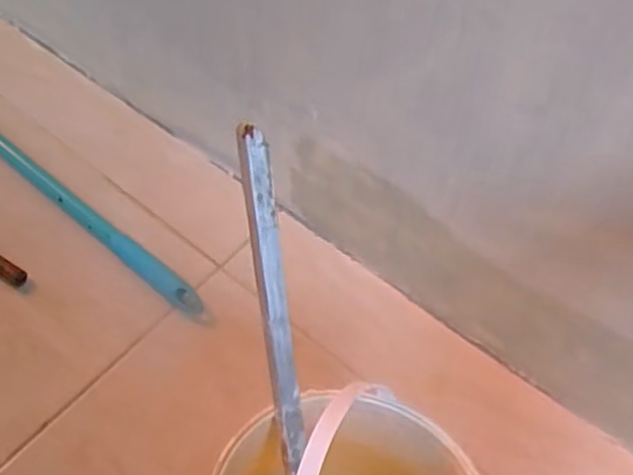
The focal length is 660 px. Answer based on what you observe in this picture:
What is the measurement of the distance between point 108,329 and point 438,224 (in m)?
0.347

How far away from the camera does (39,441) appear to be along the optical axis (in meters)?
0.598

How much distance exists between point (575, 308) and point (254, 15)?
0.379m

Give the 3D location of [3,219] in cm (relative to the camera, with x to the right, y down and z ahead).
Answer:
(-35.5, -2.1, 71.3)

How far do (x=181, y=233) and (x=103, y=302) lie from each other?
0.121m

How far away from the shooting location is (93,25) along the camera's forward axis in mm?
859

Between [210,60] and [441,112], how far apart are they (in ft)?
0.893

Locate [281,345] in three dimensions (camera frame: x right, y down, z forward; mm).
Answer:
(-24, 70, 423)

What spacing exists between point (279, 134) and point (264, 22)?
0.118 meters

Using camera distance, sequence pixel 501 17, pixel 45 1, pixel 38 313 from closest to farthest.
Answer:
pixel 501 17 → pixel 38 313 → pixel 45 1

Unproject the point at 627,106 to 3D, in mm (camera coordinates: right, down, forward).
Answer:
(184, -76, 464)

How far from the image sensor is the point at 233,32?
25.91 inches

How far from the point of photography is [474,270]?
26.03 inches

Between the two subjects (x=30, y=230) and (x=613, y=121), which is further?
(x=30, y=230)

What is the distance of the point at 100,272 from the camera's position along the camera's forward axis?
2.324ft

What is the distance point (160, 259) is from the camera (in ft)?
2.370

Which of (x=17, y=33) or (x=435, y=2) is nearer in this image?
(x=435, y=2)

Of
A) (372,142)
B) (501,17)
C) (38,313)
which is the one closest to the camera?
(501,17)

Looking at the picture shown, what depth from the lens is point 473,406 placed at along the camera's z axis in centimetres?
65.9

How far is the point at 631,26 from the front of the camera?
433 mm

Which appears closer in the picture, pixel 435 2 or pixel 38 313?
pixel 435 2

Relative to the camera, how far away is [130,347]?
67.1 centimetres

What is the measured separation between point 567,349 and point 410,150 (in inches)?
9.34
